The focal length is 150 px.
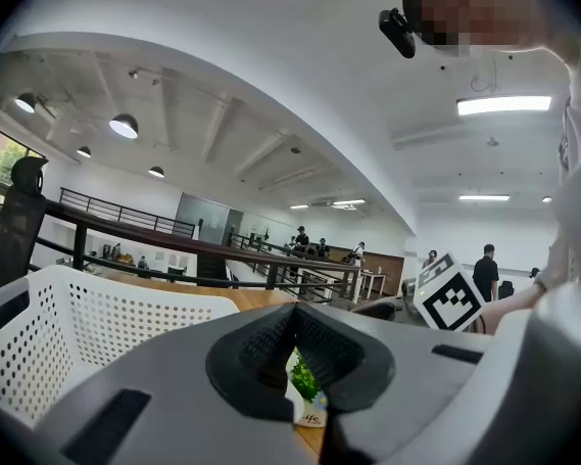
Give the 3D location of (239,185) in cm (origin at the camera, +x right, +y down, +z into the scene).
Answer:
(-224.2, -205.3, 640.9)

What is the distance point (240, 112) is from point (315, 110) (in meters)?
2.65

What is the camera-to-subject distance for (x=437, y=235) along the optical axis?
3.61 meters

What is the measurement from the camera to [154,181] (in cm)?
468.4

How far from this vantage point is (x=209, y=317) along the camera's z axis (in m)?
0.27

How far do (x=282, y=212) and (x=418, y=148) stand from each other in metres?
5.56

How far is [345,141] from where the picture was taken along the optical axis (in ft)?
5.03

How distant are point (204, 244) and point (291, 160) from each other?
408.2 centimetres

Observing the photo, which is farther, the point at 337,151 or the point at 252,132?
the point at 252,132

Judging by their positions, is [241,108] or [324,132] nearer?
[324,132]

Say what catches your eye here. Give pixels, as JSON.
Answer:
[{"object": "flowers", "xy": [304, 379]}, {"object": "basket", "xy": [51, 328]}]

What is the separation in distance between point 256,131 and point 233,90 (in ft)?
9.79

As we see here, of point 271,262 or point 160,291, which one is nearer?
point 160,291

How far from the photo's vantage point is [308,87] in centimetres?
118.7

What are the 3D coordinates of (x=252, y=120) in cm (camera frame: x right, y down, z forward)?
(-89.7, -262.6, 306.8)

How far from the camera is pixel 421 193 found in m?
3.70

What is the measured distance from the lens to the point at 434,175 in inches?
109.12

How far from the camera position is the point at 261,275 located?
4005 mm
